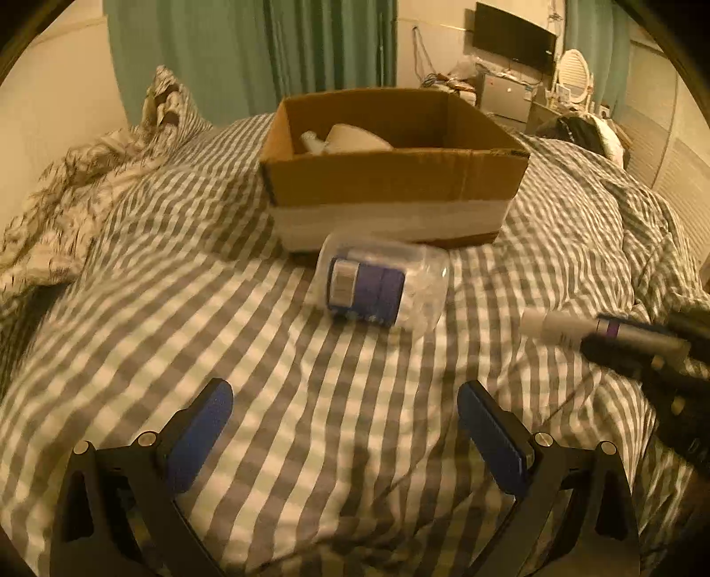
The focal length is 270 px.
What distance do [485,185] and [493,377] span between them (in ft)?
0.493

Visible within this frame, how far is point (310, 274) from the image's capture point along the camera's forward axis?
23.7 centimetres

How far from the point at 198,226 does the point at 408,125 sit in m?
0.289

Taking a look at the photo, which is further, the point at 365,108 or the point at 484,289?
the point at 365,108

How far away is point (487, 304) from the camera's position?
20.5 centimetres

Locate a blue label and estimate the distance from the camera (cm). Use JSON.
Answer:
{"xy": [382, 286], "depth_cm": 17.3}

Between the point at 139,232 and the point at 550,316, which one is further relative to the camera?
the point at 139,232

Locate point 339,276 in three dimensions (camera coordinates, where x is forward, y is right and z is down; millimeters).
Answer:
(178, -3, -18)

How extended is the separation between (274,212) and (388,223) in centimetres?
9.1

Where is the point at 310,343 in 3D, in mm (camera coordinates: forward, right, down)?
(194, -25, 28)

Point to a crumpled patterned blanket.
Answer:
(67, 209)

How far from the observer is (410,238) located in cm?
23.1

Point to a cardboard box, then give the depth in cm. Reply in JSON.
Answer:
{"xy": [391, 178], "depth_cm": 17.7}

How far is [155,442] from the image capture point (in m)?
0.060

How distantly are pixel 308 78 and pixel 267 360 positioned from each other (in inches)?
90.22

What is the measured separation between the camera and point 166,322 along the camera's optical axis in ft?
0.418

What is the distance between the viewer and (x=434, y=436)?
0.154 metres

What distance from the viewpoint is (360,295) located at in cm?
17.8

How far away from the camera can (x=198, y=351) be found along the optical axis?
0.128 meters

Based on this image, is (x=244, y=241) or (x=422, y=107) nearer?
(x=244, y=241)
